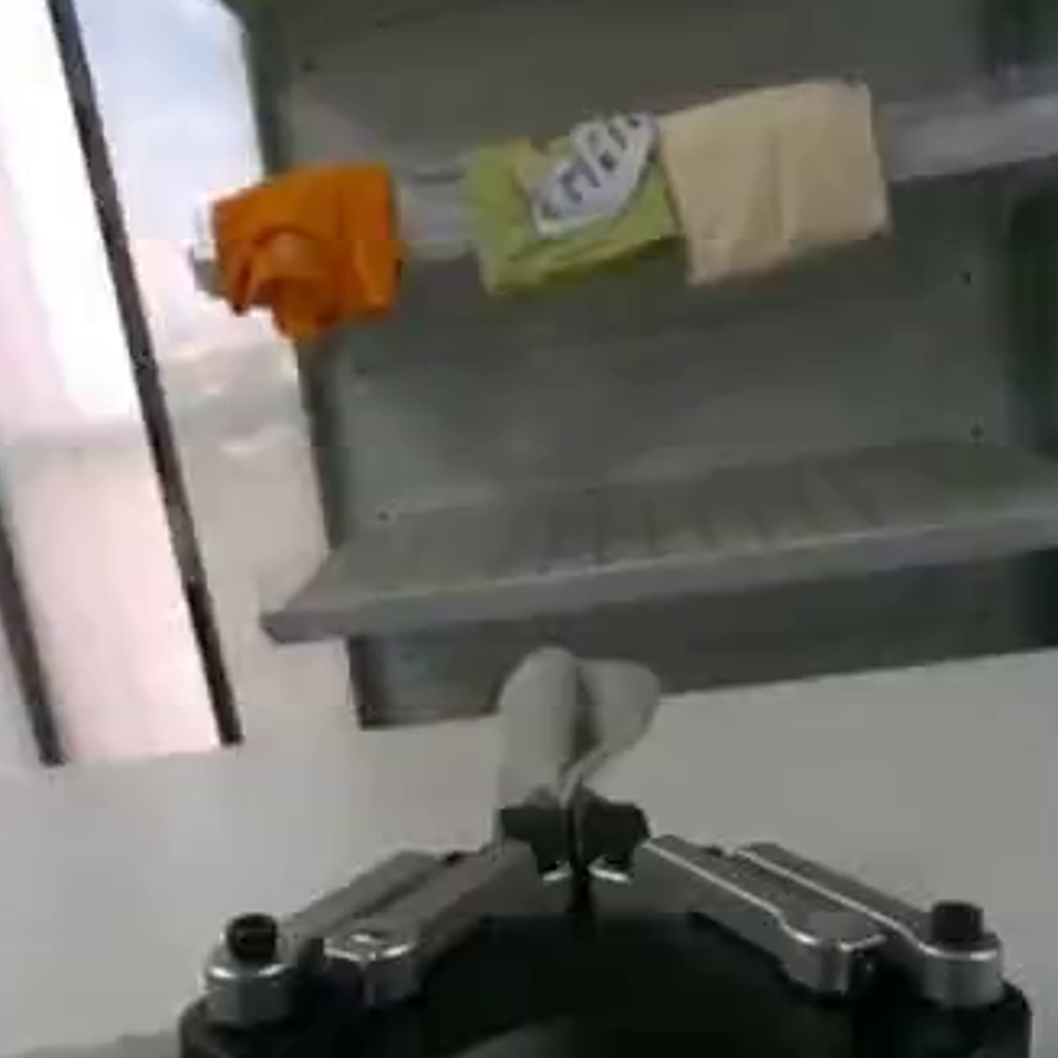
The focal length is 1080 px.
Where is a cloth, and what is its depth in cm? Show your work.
Pixel: (771, 160)
Opposite edges: (675, 201), (876, 153)
Span in the image = √((876 − 675)² + (201 − 153)²) = 207 px
Physical span ≈ 18.7 cm
Depth = focal length × physical span ÷ span in the image = 1080 × 18.7 ÷ 207 = 97.6 cm
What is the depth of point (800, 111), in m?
0.98
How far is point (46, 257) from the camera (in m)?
1.69
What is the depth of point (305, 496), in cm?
141.3
